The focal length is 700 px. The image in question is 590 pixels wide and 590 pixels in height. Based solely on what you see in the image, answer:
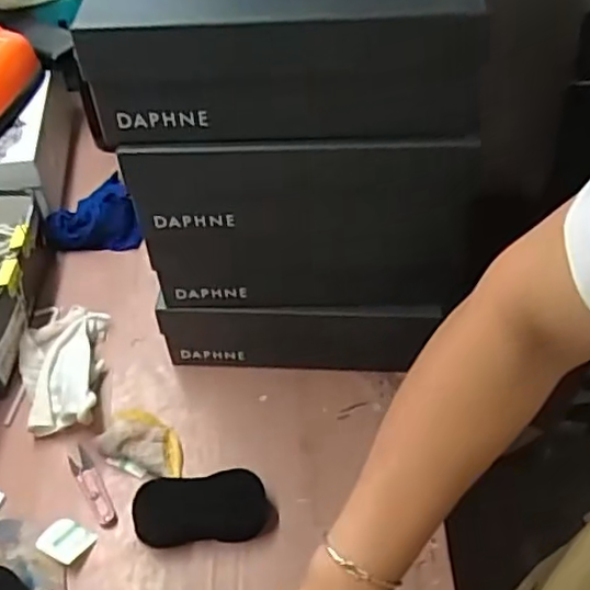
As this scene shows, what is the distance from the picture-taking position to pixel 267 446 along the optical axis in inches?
28.29

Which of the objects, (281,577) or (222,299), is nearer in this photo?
(281,577)

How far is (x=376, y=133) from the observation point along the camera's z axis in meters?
0.581

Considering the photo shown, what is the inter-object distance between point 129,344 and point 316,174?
348mm

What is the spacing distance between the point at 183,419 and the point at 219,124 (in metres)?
0.324

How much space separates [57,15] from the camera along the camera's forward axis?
107.8 cm

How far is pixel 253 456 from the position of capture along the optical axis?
71.1 cm

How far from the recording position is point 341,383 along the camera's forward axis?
77.2 centimetres

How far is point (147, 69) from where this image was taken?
54.1 cm

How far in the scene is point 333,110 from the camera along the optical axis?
56.3 centimetres

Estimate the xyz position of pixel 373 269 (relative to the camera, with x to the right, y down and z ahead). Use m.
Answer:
(0.076, -0.022, 0.694)

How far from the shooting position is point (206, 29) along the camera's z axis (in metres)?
0.523

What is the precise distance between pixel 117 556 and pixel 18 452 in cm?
16.8

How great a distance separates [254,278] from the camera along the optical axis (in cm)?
69.5

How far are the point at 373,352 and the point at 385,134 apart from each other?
0.259 metres

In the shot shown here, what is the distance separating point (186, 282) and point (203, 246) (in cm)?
5.2

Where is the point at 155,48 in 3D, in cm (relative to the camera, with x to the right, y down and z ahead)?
(-10.2, -17.4, 53.0)

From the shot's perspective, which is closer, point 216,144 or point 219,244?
point 216,144

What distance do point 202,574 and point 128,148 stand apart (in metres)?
0.385

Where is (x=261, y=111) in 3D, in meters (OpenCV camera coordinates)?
(-0.027, -0.138, 0.563)
